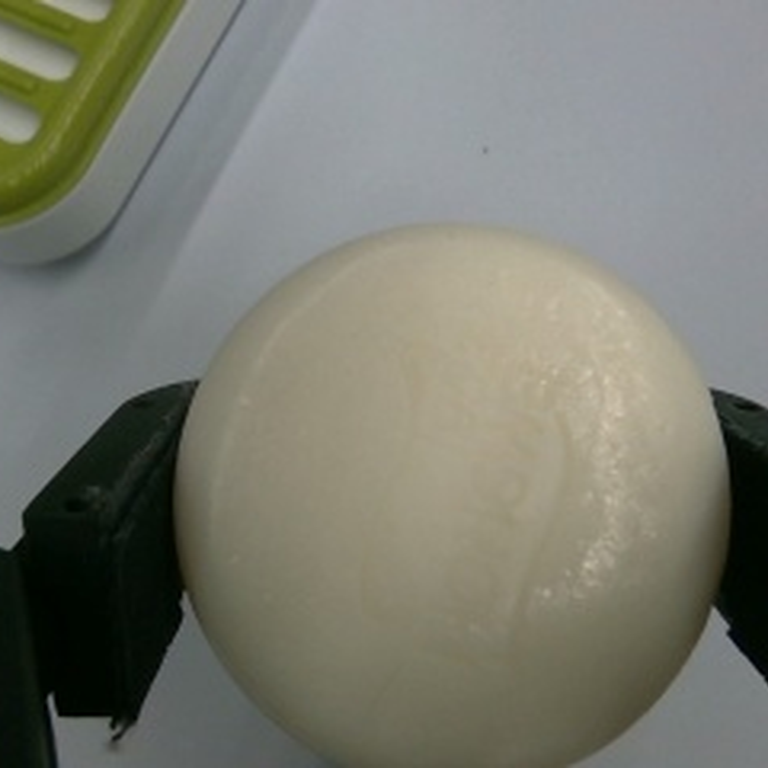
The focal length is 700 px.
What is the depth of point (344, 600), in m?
0.071
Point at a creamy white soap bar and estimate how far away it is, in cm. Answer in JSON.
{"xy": [452, 472], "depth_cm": 7.2}
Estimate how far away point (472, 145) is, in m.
0.168
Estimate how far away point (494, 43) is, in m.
0.174
